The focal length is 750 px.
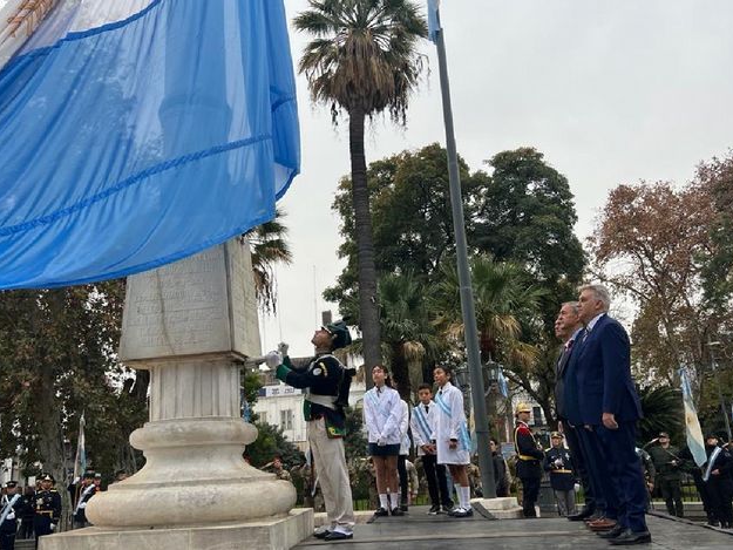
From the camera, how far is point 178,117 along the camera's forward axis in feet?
19.7

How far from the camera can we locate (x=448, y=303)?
24.5 m

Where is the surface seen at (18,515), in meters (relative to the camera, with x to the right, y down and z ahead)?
(-8.17, 5.64, 17.42)

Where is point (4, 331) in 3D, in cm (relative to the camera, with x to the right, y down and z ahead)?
(-961, 149, 1968)

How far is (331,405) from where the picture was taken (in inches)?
265

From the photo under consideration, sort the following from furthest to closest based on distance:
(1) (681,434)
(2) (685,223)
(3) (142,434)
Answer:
1. (2) (685,223)
2. (1) (681,434)
3. (3) (142,434)

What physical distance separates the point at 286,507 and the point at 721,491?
11740 mm

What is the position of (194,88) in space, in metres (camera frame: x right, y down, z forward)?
(-1.40, -1.51, 6.05)

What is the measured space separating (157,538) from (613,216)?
95.4 feet

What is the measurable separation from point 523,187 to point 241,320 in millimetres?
33211

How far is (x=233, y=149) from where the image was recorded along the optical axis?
233 inches

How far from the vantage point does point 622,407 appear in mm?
5275

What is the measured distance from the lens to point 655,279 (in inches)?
1222

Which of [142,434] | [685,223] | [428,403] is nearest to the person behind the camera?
[142,434]

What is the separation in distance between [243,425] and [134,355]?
1.06 m

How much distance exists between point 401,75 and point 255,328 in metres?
16.4

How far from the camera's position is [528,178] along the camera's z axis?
38.4m

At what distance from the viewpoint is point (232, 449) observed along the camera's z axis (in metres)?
6.02

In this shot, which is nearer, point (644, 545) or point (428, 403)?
point (644, 545)

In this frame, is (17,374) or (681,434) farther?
(681,434)

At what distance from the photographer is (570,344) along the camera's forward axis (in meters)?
6.51

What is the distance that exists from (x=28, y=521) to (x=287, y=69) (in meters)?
15.7

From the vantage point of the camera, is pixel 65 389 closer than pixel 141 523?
No
